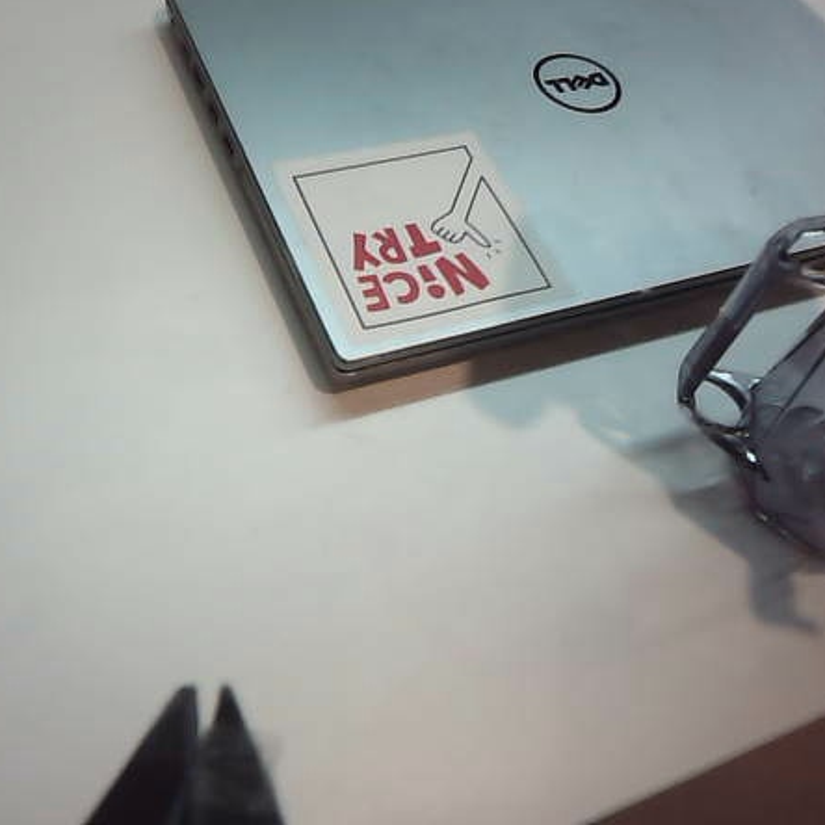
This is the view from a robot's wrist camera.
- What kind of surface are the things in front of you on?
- They are on a pale, plain tabletop.
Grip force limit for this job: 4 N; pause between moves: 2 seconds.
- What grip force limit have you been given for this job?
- My grip force limit is 4 N.
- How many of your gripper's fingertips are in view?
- Two fingertips
- Is my hand nearer to the laptop near x=459, y=136 or to the point near x=794, y=415?
- the point near x=794, y=415
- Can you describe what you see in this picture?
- A closed silver Dell laptop with a "Nice Try" sticker lies near a see-through grey object, with my dark gripper tips at the bottom left.
